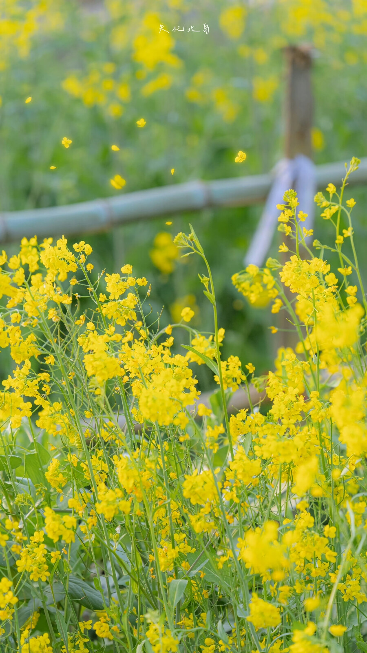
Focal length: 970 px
From the image, the width of the wooden post at (296, 145) is estimated at 5cm.
